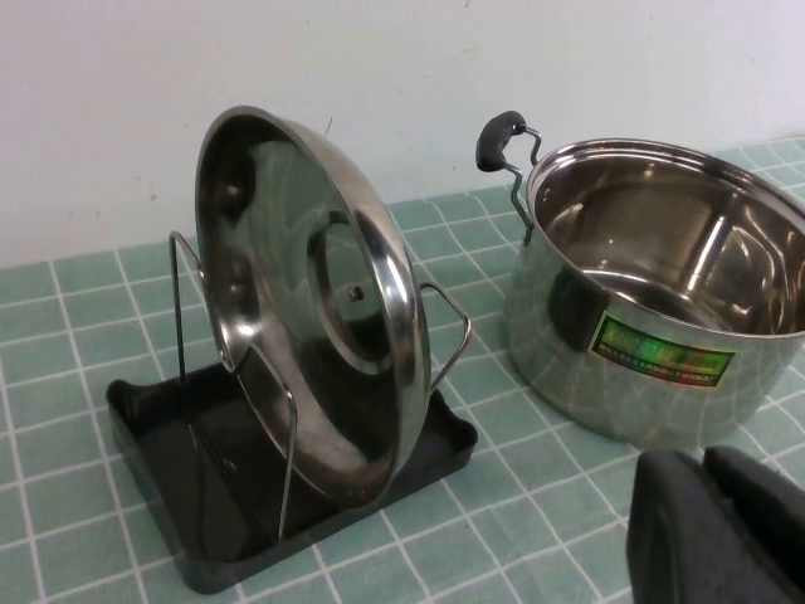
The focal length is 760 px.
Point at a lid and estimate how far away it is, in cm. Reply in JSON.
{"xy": [308, 276], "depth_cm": 44.8}
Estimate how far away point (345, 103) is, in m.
0.63
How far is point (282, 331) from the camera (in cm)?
48.5
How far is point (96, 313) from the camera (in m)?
0.59
